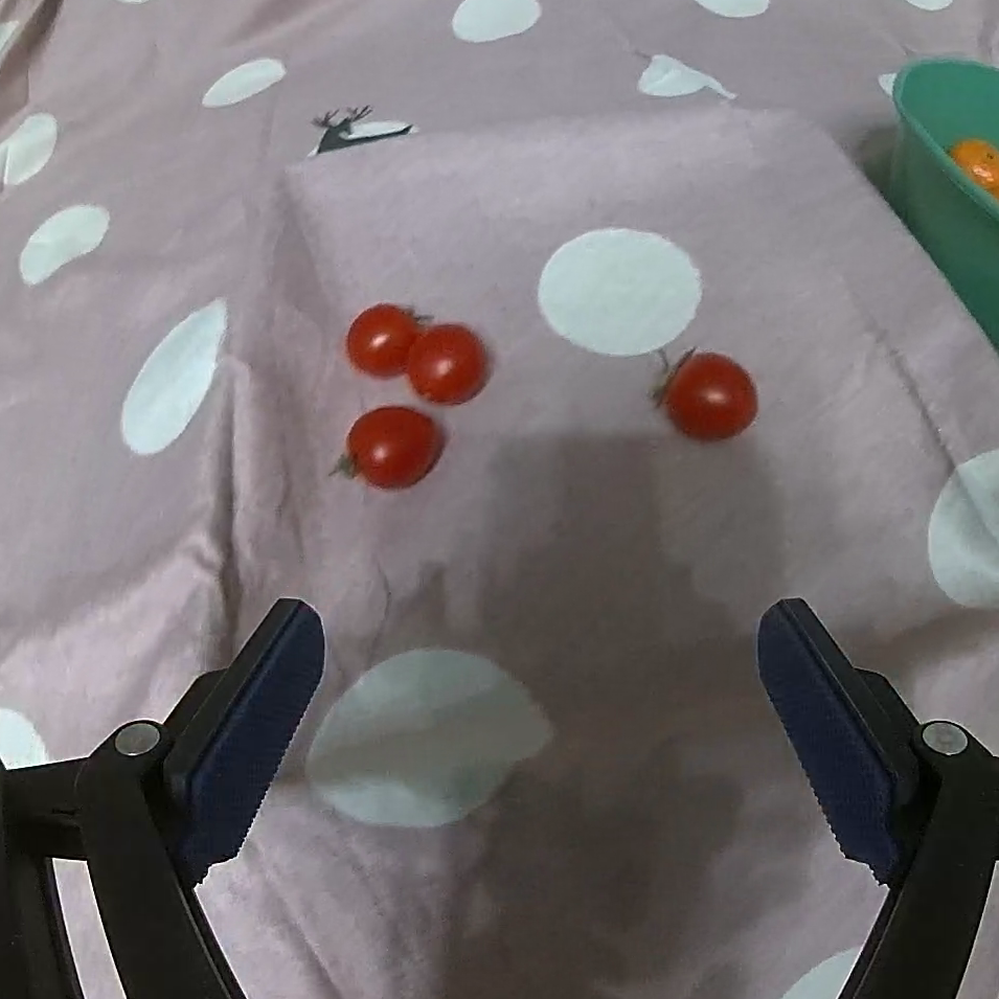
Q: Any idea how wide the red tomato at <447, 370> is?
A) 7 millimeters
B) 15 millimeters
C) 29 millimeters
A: C)
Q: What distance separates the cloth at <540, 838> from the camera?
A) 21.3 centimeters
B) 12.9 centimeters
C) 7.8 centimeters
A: B)
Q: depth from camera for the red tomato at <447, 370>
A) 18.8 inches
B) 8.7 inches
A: B)
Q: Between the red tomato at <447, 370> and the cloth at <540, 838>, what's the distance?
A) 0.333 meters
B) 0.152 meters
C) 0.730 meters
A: B)
